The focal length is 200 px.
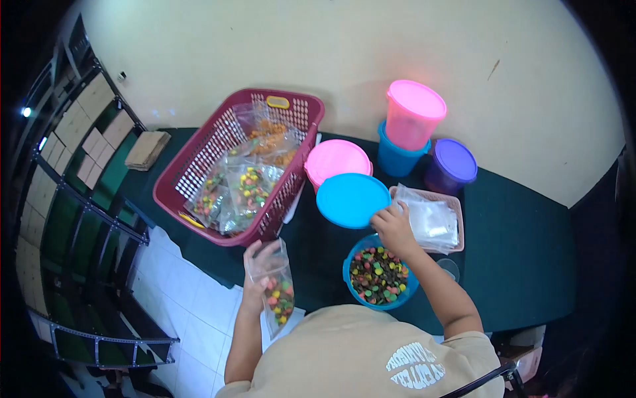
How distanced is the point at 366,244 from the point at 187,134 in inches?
56.77

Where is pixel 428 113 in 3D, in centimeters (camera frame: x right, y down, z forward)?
(35.4, -29.5, 56.0)

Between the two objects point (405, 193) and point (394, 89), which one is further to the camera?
point (405, 193)

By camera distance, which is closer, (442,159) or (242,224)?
(242,224)

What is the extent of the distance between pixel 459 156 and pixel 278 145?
73.8cm

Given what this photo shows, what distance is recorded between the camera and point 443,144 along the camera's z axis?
70.6 cm

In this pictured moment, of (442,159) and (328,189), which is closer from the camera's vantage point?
(328,189)

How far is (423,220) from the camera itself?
0.699m

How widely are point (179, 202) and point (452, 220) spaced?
3.477ft

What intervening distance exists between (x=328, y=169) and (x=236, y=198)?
0.992 feet

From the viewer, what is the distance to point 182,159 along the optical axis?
1.947 feet

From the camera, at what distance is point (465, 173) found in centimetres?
64.3

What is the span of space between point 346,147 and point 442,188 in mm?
454

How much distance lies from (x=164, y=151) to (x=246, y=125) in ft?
3.020

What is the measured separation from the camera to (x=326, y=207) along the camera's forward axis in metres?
0.535

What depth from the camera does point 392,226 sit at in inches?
17.24

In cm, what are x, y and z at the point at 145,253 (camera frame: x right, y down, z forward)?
(-198.4, 58.1, 159.0)

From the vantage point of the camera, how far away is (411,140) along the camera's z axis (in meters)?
0.694

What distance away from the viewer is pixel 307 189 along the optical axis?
0.834 metres

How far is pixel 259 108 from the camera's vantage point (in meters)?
0.748

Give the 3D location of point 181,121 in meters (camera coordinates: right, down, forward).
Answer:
(-1.040, -0.598, 1.161)
